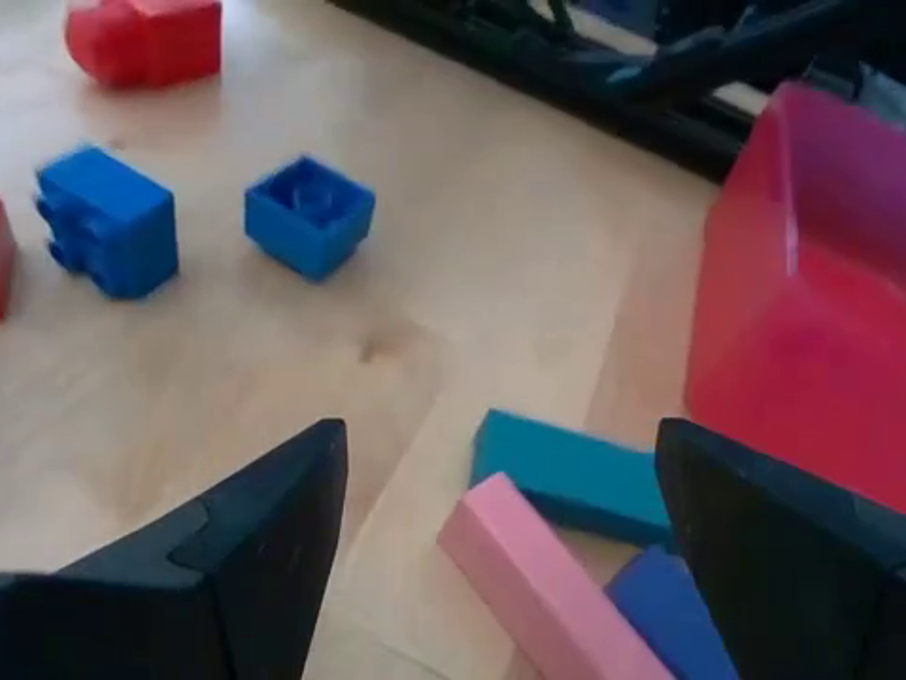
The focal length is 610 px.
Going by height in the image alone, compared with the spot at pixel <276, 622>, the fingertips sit higher.
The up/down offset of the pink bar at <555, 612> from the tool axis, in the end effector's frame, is 4.6 cm down.
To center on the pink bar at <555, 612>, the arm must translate right.
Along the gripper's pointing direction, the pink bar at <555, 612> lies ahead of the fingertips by 1.0 cm.
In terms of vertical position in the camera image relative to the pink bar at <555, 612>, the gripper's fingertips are further up.
